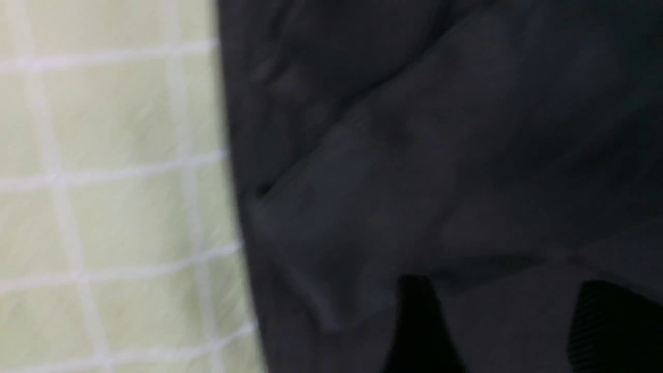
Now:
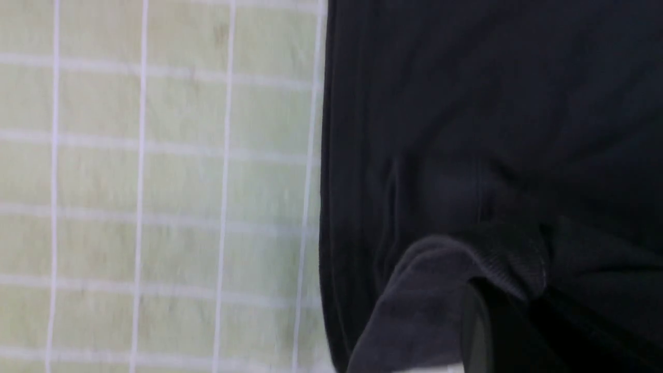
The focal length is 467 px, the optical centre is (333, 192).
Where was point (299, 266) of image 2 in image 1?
[184, 212]
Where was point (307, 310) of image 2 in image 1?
[212, 265]
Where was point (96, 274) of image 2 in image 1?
out of view
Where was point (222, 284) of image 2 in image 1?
[79, 259]
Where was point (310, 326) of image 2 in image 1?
[220, 284]
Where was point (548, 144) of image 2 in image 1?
out of view
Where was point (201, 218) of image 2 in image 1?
[12, 175]
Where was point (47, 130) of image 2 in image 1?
out of view
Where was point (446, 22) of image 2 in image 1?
out of view
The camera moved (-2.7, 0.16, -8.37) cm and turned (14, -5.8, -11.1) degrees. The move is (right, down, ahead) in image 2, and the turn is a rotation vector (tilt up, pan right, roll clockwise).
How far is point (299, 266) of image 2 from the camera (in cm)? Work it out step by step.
Match in image 1: (184, 212)
Lens distortion: small
With the camera's turn undone = (184, 212) rotated by (-14, 5.8, 11.1) degrees = (218, 302)
Shift in x = 218 − 299 = -81 px
Pixels from centre = 218 − 333 = -115 px
Depth = (focal length × move right − pixels from centre × move ahead) / shift = (467 × (-2.7) − (-115) × (-8.37)) / (-81) = (-1260.9 − 962.55) / (-81) = -2223.45 / (-81) = 27.4 cm
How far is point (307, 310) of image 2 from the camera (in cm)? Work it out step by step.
Match in image 1: (212, 265)
Lens distortion: small
With the camera's turn undone = (212, 265) rotated by (-14, 5.8, 11.1) degrees = (232, 363)
Shift in x = 232 − 307 = -75 px
Pixels from centre = 232 − 333 = -101 px
Depth = (focal length × move right − pixels from centre × move ahead) / shift = (467 × (-2.7) − (-101) × (-8.37)) / (-75) = (-1260.9 − 845.37) / (-75) = -2106.27 / (-75) = 28.1 cm
